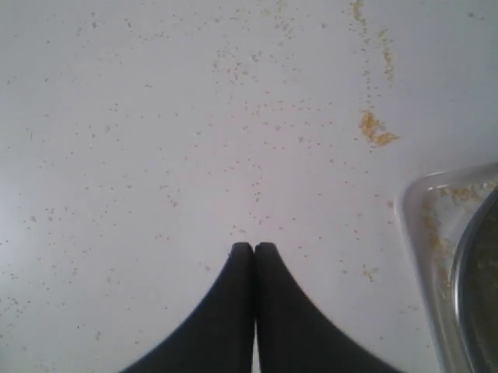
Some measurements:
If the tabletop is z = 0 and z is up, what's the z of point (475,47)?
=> Its height is 0.0 in.
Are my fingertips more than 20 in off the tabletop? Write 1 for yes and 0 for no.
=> 0.
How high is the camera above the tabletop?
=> The camera is at 12.2 in.
